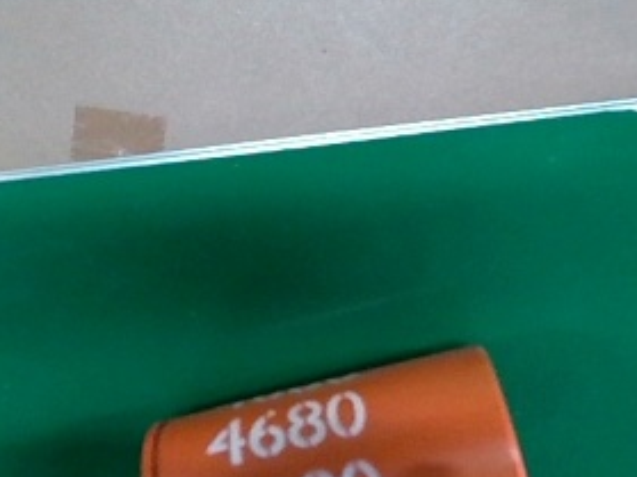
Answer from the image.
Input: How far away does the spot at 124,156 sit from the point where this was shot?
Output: 11.0 inches
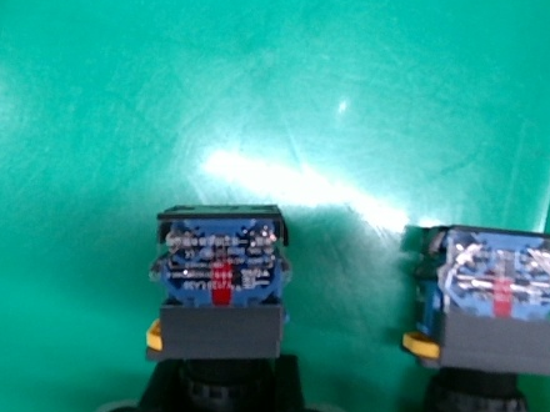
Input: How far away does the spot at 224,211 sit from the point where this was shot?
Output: 5.1 inches
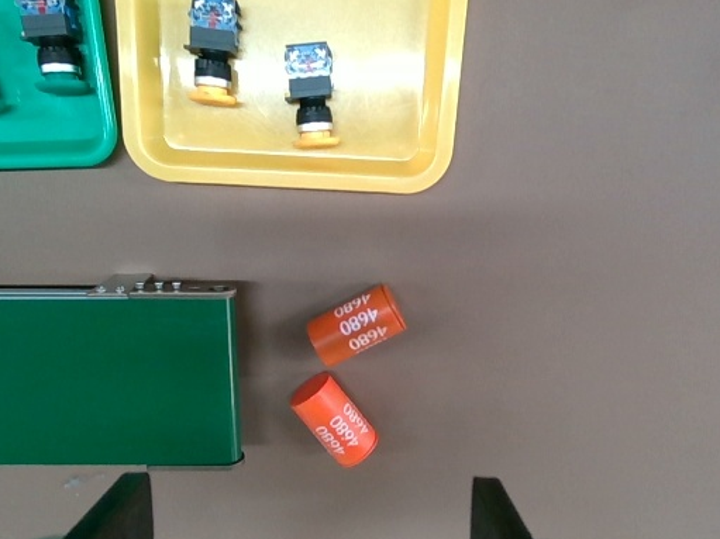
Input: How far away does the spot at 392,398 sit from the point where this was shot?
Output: 21.0 inches
